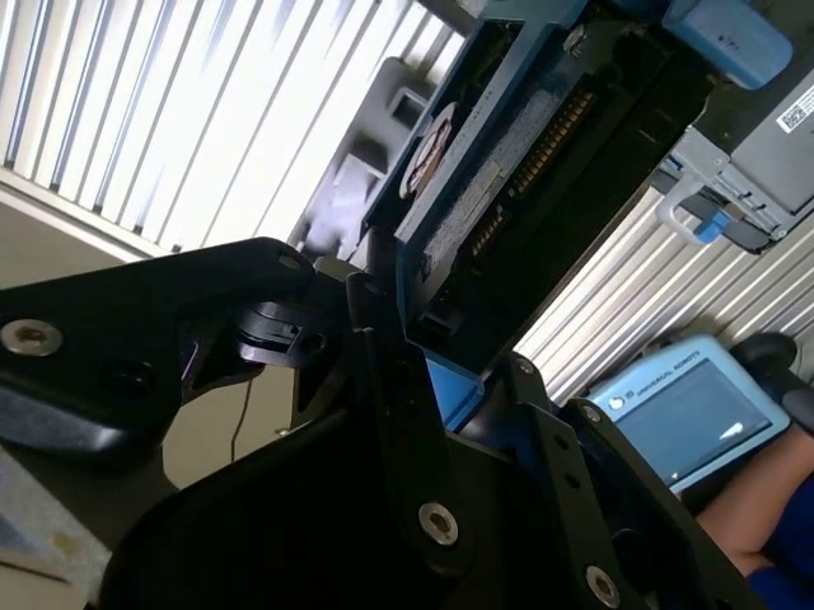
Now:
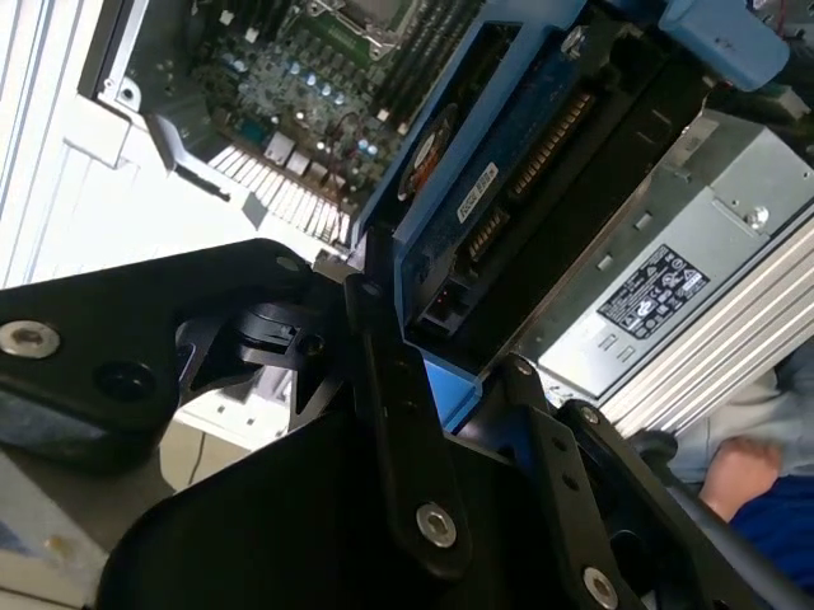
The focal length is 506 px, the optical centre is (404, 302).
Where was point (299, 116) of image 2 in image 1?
out of view
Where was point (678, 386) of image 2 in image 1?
[807, 274]
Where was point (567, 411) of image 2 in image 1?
on the gripper
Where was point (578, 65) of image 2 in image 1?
on the gripper
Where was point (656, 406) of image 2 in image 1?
[779, 299]
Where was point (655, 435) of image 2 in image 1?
[773, 337]
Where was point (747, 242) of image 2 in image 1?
out of view
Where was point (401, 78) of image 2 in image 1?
out of view
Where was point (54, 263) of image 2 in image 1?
[100, 107]
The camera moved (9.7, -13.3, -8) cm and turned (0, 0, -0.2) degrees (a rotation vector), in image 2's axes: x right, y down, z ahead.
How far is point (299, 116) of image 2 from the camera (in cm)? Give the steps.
Same point in image 1: out of view, so can't triangulate
Depth by eye ≈ 42.1 cm
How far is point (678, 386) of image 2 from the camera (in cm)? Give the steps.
Same point in image 1: (807, 274)
Lens distortion: small
With the camera's turn undone = (807, 274) rotated by (0, 0, 0.2) degrees = (807, 275)
Parallax in x = 807 − 678 = 129 px
Pixels from centre = 807 − 404 = 403 px
Depth = (focal length × move right − pixels from centre × move ahead) / parallax = (506 × 9.7 − 403 × (-8)) / 129 = (4908.2 − (-3224)) / 129 = 8132.2 / 129 = 63.0 cm
